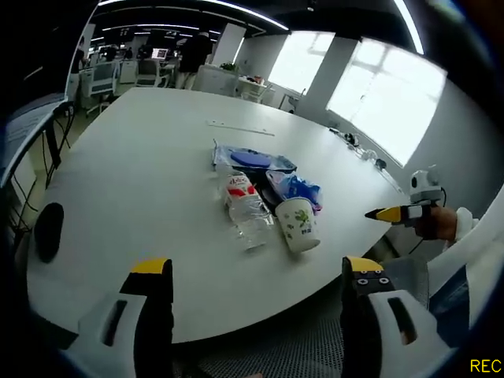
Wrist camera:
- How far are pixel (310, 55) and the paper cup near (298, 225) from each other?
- 418.4 centimetres
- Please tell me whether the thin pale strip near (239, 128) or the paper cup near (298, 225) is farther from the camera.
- the thin pale strip
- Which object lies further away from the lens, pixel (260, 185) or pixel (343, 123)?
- pixel (343, 123)
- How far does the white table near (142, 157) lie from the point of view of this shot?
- 30.5 centimetres
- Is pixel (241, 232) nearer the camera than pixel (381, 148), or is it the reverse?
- pixel (241, 232)
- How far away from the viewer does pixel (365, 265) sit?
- 7.6 centimetres
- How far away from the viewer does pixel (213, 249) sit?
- 22.7 centimetres
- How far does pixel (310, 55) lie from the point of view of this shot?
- 279.8 centimetres
